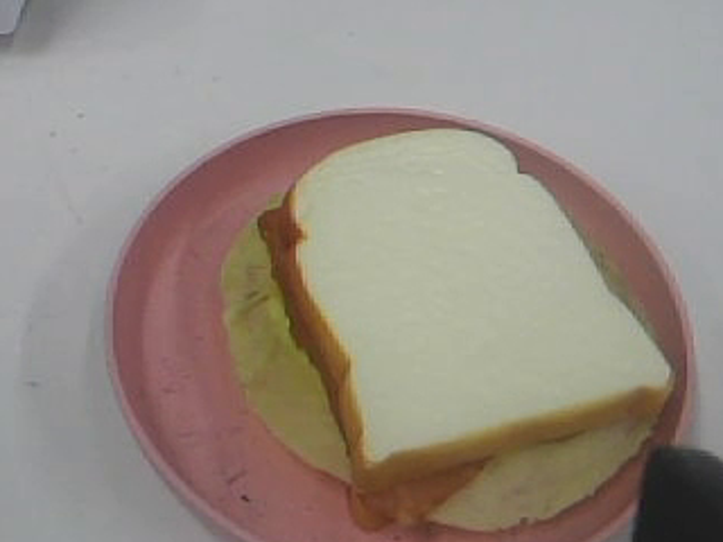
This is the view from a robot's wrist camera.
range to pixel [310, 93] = 20.5 inches
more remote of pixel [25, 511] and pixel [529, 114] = pixel [529, 114]
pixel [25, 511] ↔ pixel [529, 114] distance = 11.1 inches
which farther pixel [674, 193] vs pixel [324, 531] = pixel [674, 193]
